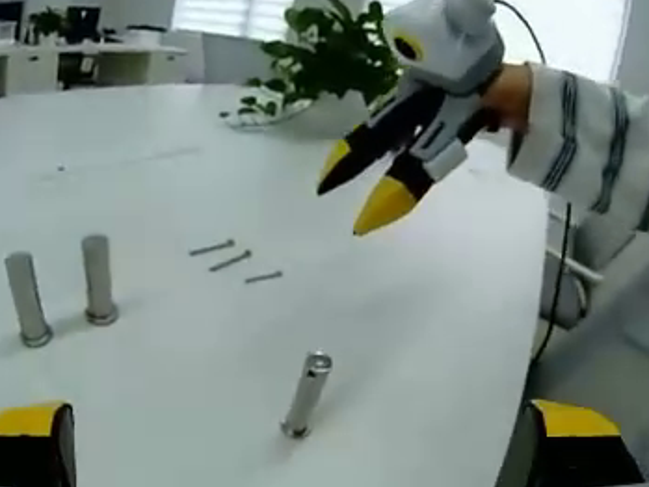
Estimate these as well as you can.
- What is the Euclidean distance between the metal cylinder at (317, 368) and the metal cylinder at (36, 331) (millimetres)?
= 188
